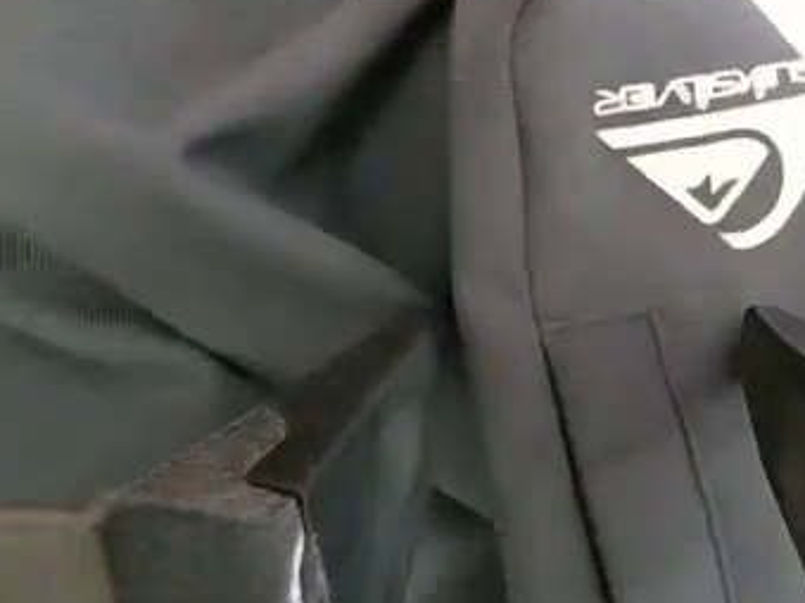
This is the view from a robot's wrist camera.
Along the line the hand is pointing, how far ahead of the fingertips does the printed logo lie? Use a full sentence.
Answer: Projected onto the approach axis, the distance from the fingertips to the printed logo comes to 0.010 m.
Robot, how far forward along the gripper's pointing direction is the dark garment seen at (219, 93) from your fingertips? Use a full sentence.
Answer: Measured along the approach axis, the fingertips are short of the dark garment seen at (219, 93) by 0.019 m.
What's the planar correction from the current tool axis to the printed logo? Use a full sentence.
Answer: Depth aside, aligning with the printed logo needs a move of 0.021 m to the right and 0.026 m up.
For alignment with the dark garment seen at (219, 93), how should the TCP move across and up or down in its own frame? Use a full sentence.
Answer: The in-plane displacement from the gripper axis to the dark garment seen at (219, 93) amounts to 0.056 m to the left and 0.032 m up.
